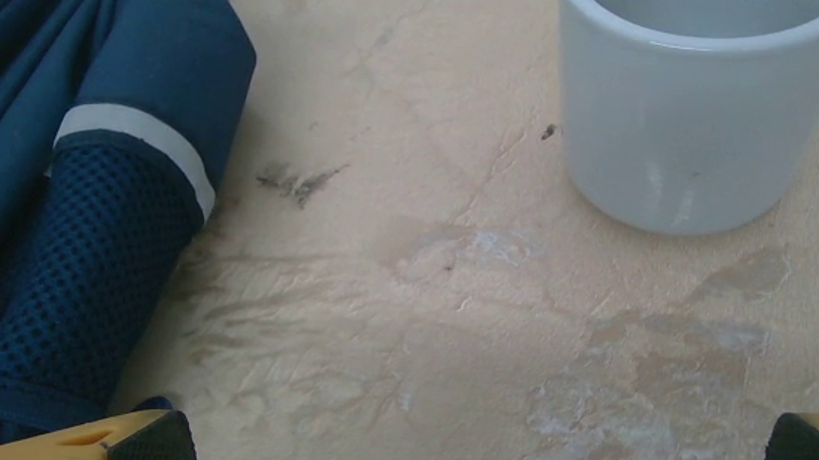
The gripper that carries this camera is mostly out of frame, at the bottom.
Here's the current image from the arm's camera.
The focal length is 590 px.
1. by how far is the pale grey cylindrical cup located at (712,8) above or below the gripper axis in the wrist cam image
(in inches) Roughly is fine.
up 2 in
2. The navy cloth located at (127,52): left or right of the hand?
left
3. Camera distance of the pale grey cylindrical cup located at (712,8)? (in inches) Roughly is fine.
about 7 in
